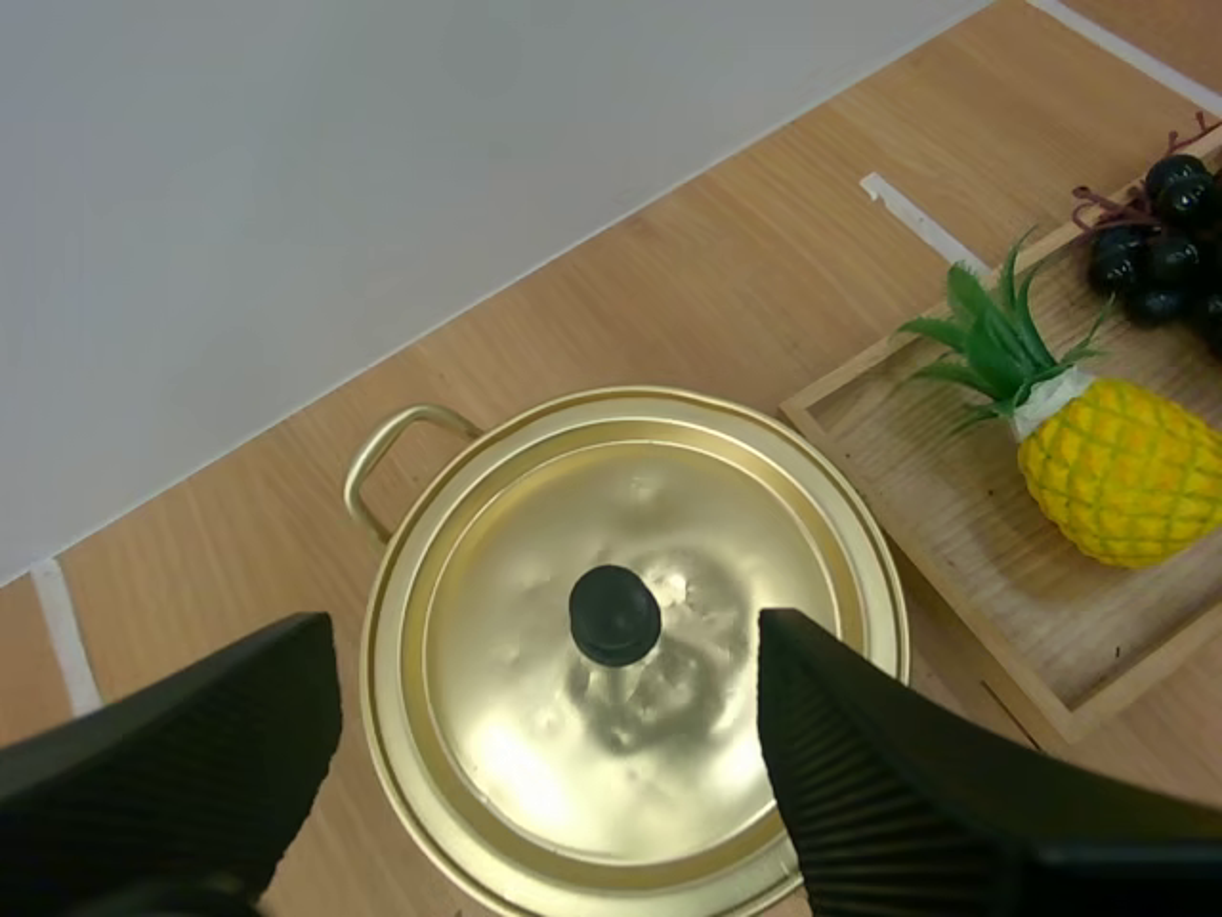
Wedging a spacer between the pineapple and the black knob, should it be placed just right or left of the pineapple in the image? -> left
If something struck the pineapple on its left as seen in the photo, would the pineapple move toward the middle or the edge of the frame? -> the edge
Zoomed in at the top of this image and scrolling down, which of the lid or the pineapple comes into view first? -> the pineapple
